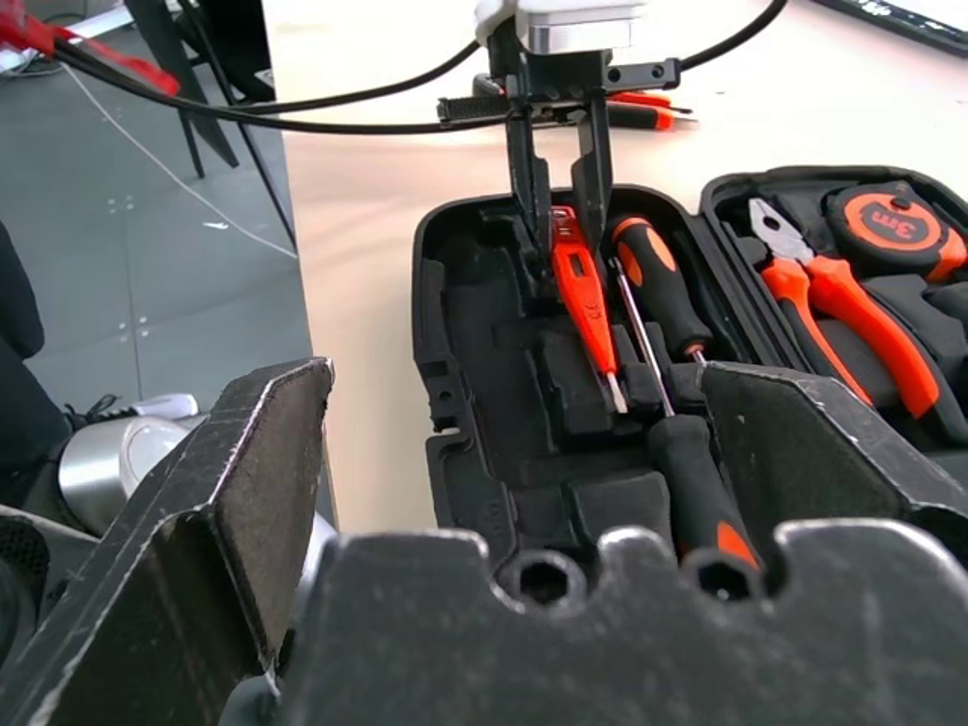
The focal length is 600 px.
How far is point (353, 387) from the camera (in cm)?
27.2
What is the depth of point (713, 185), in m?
0.319
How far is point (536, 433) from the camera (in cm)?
24.8
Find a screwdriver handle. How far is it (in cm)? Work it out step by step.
Pixel: (651, 265)
Opposite edges: (635, 299), (681, 276)
Span in pixels = sqrt((681 - 635)**2 + (299 - 276)**2) = 51 px
Real span ~ 2.3 cm
Distance = focal length * real span / span in pixels = 600 * 2.3 / 51 = 27.1 cm
